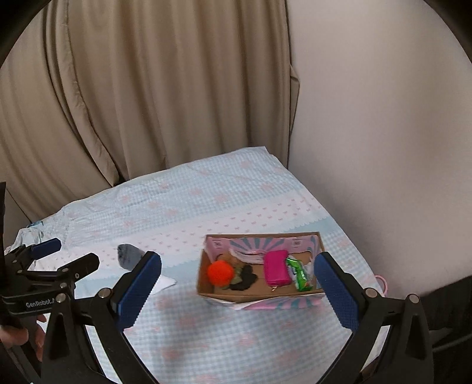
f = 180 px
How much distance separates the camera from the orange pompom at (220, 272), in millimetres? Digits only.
441

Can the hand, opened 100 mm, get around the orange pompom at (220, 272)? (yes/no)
yes

